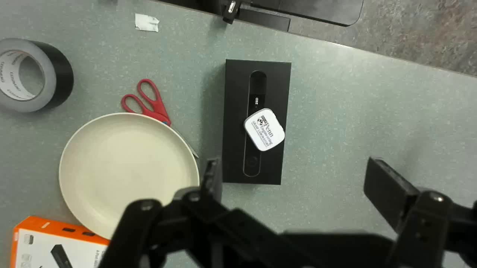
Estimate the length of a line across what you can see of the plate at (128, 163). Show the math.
Physical span ≈ 24.0 cm
Edge pixels: (65, 201), (176, 133)
Apparent span = √((176 − 65)² + (201 − 133)²) = 130 px
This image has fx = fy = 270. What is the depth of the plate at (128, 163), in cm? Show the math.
Depth = focal length × physical span ÷ apparent span = 270 × 24.0 ÷ 130 = 49.8 cm
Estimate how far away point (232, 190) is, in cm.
53.7
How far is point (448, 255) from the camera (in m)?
0.589
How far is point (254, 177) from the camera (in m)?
0.452
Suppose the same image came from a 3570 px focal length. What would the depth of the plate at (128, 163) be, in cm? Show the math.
Depth = focal length × physical span ÷ apparent span = 3570 × 24.0 ÷ 130 = 659.1 cm
